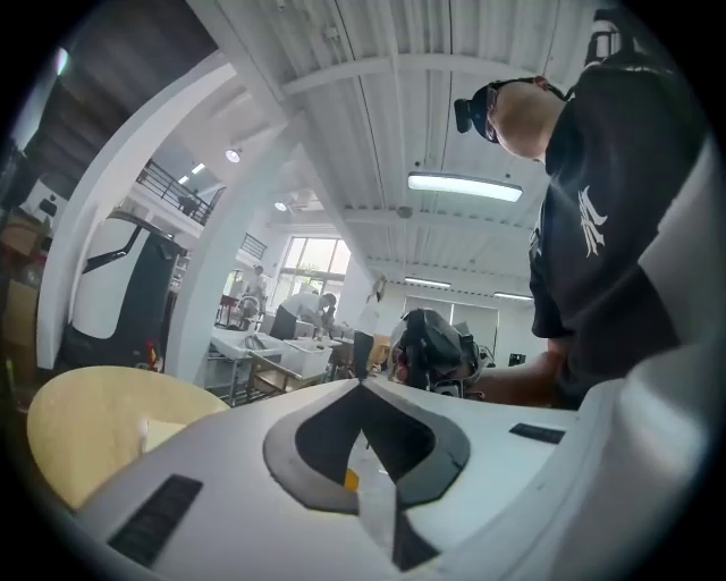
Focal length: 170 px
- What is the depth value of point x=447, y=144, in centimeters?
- roughly 124.8 centimeters
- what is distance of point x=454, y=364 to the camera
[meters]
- roughly 0.162 meters
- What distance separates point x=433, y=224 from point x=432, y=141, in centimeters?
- roughly 113.5 centimeters
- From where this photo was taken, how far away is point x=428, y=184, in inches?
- roughly 57.0 inches
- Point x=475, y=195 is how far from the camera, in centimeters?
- roughly 173.6 centimeters
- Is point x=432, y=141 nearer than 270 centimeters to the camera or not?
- yes
